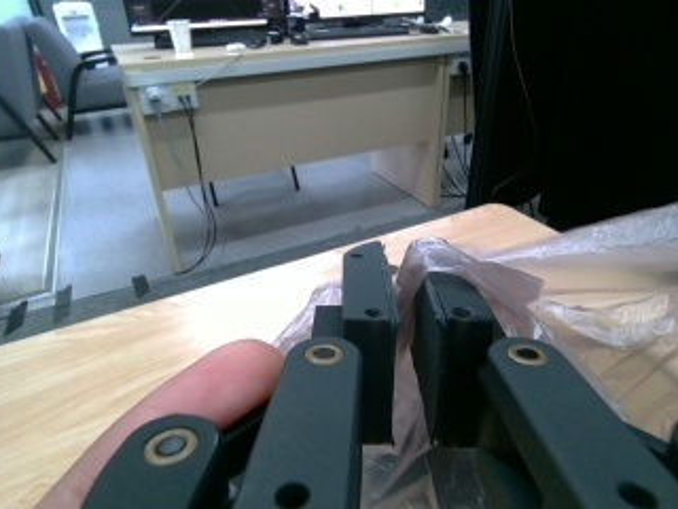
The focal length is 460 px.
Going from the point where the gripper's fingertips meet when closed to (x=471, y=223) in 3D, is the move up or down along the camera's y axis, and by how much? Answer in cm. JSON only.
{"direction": "up", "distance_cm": 5.0}

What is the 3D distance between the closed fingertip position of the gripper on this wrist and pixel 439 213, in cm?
202.3

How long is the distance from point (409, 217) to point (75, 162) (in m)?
2.08

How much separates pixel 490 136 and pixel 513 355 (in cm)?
152.5

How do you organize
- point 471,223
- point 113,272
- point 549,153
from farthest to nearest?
point 113,272 > point 549,153 > point 471,223

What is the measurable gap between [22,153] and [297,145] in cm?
226.0

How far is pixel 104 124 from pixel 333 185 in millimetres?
2176

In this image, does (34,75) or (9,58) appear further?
(34,75)

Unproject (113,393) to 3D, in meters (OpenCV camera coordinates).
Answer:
(-0.191, 0.118, 0.395)

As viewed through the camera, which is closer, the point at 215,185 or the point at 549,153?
the point at 549,153

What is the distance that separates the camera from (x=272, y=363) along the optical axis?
7.9 centimetres

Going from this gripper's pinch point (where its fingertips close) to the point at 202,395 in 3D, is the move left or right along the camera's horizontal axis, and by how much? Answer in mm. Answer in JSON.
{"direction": "left", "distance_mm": 35}

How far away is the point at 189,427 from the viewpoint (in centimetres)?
5.9

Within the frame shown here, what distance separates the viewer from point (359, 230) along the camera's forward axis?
6.492ft

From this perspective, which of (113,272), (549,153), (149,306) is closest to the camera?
(149,306)

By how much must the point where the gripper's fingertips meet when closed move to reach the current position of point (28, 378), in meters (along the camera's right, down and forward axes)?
(-0.288, 0.102, 0.301)

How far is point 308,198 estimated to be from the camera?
7.427 ft

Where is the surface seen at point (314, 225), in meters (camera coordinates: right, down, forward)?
(-0.104, -0.125, 2.020)

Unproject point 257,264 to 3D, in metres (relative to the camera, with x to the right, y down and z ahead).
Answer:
(-0.310, 0.036, 1.780)

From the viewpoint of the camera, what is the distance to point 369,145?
1871mm

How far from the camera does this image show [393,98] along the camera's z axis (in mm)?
1811

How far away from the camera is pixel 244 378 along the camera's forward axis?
0.247 feet

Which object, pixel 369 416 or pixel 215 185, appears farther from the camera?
pixel 215 185

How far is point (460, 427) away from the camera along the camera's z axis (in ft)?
0.27

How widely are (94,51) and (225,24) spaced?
2.05 metres

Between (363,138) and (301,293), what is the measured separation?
4.710ft

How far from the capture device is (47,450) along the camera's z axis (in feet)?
1.15
